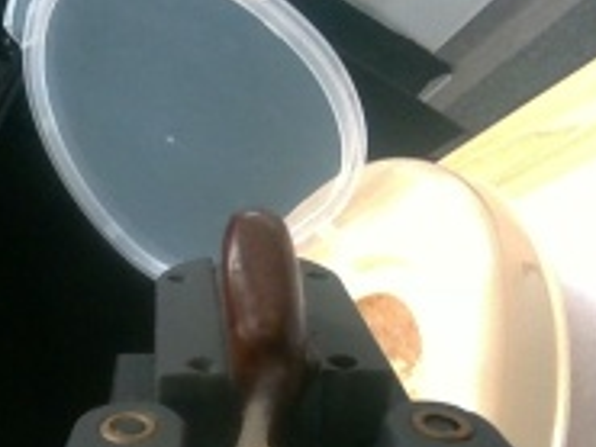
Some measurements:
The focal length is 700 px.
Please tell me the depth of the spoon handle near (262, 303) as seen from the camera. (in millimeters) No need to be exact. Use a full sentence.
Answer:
The distance from the camera to the spoon handle near (262, 303) is 84 mm.
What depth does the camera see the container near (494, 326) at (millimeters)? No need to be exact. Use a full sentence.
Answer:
The picture puts the container near (494, 326) at a depth of 167 mm.
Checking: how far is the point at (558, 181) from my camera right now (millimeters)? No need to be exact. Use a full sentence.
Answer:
The point at (558, 181) is at a depth of 412 mm.
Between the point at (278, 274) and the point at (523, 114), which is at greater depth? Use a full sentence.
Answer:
As for the point at (278, 274) and the point at (523, 114), the farther away is the point at (523, 114).
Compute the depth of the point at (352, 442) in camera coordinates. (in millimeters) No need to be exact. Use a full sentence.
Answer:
The camera is separated from the point at (352, 442) by 80 mm.
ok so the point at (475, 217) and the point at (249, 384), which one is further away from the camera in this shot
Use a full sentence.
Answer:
Between the point at (475, 217) and the point at (249, 384), the greater distance from the camera belongs to the point at (475, 217).
